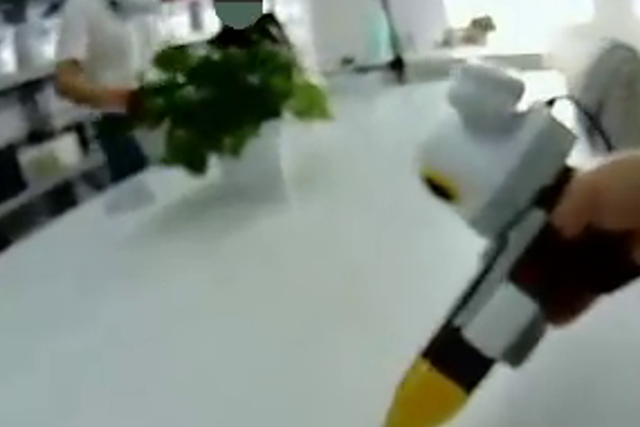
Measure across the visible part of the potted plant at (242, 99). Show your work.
True span ≈ 29.1 cm
Edges: (162, 156), (297, 62)
Apparent span = sqrt((297 - 162)^2 + (156 - 62)^2) = 165 px
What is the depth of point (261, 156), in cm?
83.7
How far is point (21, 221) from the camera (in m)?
2.182
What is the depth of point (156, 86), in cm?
79.0
